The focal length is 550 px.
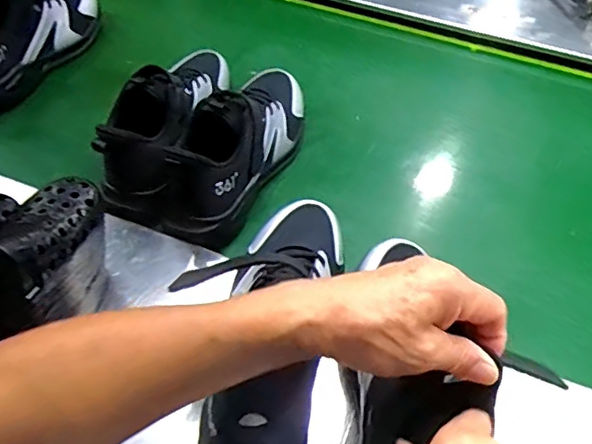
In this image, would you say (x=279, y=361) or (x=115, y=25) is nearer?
(x=279, y=361)

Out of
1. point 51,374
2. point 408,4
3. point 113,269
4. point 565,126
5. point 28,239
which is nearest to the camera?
point 51,374

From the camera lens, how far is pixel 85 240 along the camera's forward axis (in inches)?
18.21

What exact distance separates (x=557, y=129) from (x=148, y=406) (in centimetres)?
72.4

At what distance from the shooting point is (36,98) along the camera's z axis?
0.763m

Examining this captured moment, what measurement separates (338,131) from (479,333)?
509 mm

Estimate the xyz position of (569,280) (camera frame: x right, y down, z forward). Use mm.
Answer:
(300, 64, 602)

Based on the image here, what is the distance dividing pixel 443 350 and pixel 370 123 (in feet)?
1.805

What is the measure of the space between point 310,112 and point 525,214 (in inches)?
13.18

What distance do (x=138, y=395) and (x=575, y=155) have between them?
691 mm

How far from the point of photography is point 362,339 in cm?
30.7

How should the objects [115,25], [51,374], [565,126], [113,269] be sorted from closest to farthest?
[51,374] → [113,269] → [565,126] → [115,25]

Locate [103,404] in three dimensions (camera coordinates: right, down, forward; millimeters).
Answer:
(-102, 97, 293)

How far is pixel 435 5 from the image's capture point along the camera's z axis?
1.026 meters

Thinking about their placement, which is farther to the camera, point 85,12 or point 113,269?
point 85,12

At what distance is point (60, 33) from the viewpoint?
2.604 feet

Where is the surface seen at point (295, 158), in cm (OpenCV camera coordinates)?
(0.0, -8.4, 73.4)

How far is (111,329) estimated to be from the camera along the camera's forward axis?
30.0 centimetres

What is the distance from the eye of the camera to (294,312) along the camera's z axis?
1.014ft

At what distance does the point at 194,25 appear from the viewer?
1091 millimetres

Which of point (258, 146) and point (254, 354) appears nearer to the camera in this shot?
point (254, 354)

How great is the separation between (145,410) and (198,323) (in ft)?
0.184

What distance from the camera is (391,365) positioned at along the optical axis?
0.319 meters
